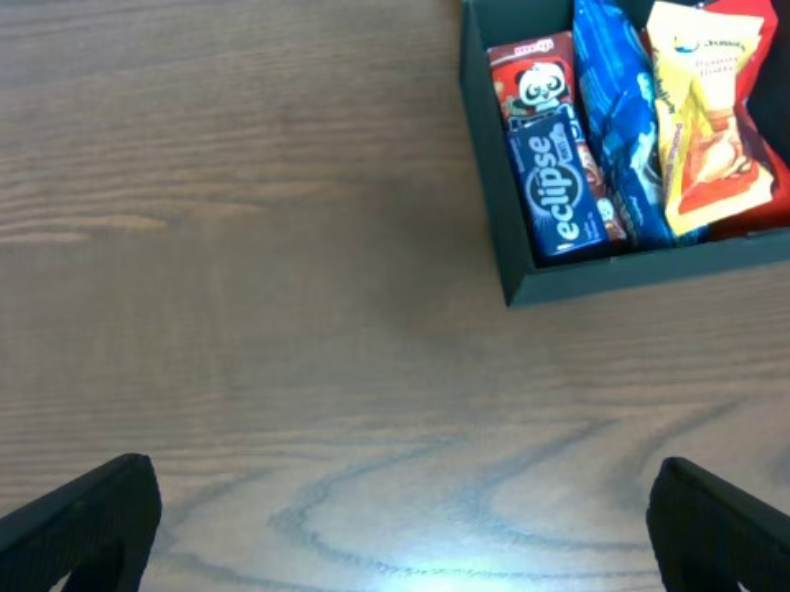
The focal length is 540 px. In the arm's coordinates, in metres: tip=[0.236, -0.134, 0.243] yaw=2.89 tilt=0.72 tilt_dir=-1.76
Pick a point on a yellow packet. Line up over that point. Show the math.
Yellow packet: pixel (718, 180)
Spot straight below the gripper: (418, 453)
Error right in the picture ≈ 0.161 m
Error up in the picture ≈ 0.142 m
Picture right, in the arm's axes = (cos(yaw), sin(yaw)) = (cos(2.89), sin(2.89)) = (-0.969, 0.249)
Picture up, in the arm's axes = (-sin(yaw), cos(yaw)) = (-0.249, -0.969)
Move = error right * picture right + error up * picture up = 0.161 * (-0.969, 0.249) + 0.142 * (-0.249, -0.969) = (-0.191, -0.098) m
New position = tip + move = (0.236, -0.134) + (-0.191, -0.098) = (0.045, -0.232) m
Length of the move = sqrt((-0.191)^2 + (-0.098)^2) = 0.215 m
Lined up already (within 0.02 m)? 0.215 >= 0.02, so no
